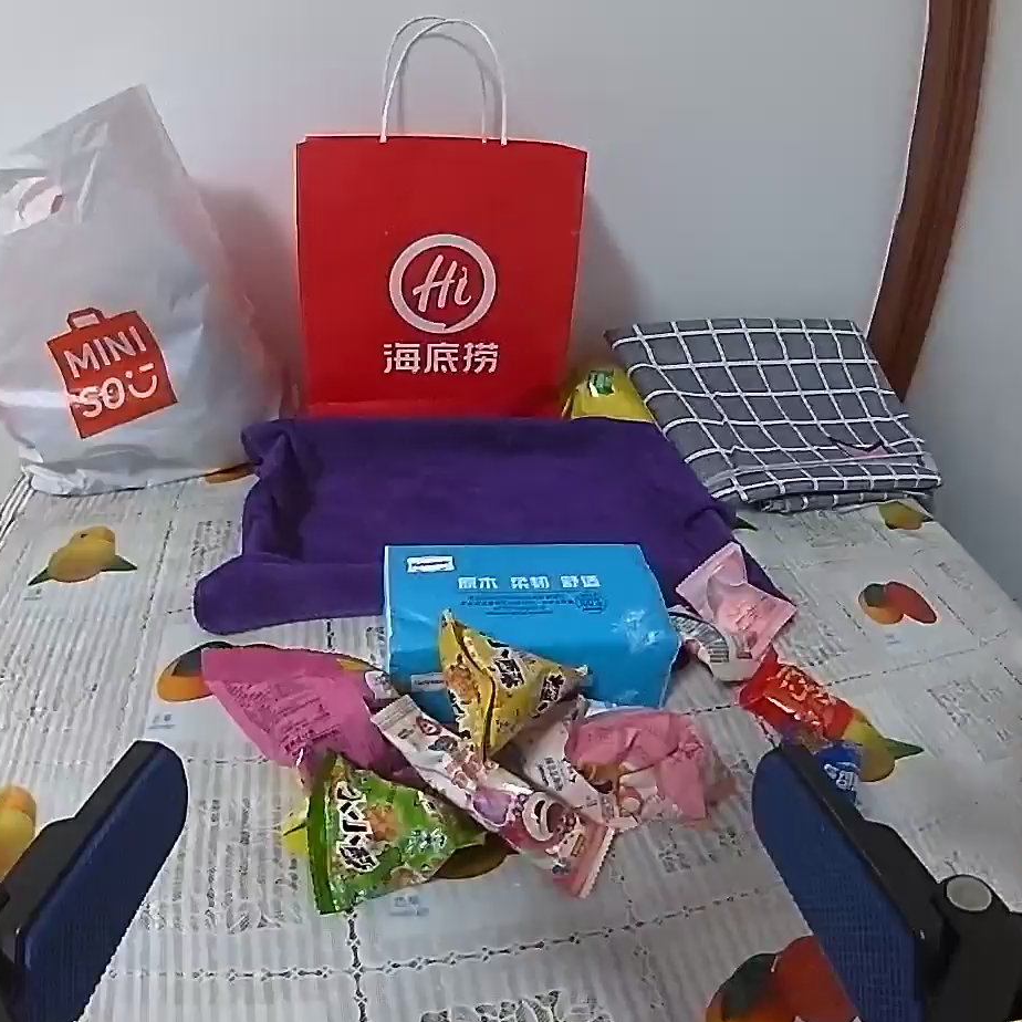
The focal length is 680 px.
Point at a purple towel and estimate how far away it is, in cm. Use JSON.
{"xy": [337, 492], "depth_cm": 53.7}
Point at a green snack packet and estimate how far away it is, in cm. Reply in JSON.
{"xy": [381, 837], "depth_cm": 26.0}
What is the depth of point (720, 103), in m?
0.541
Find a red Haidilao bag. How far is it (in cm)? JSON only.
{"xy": [436, 248], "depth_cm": 49.4}
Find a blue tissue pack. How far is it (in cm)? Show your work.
Pixel: (590, 607)
Endpoints: (387, 634), (675, 632)
Span in pixels = sqrt((675 - 387)**2 + (634 - 632)**2) = 288 px
True span ~ 15.2 cm
Distance = focal length * true span / span in pixels = 680 * 15.2 / 288 = 35.9 cm
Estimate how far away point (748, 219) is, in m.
0.626
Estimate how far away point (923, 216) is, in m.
0.604
